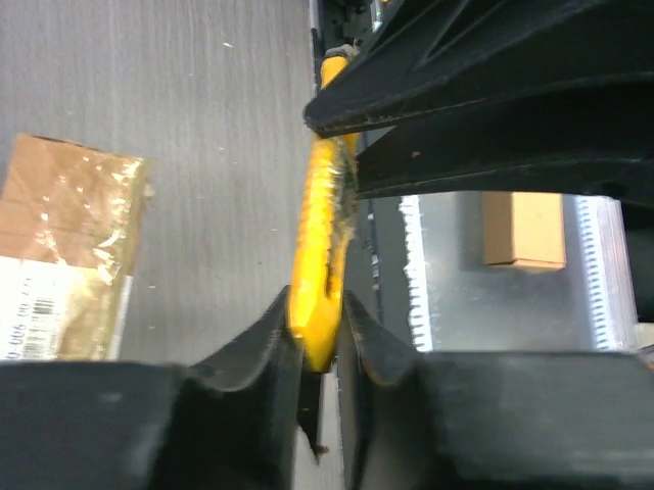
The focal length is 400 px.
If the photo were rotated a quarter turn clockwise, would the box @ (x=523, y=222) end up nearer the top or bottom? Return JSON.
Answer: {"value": "bottom"}
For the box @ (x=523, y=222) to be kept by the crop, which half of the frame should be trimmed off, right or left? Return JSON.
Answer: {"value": "left"}
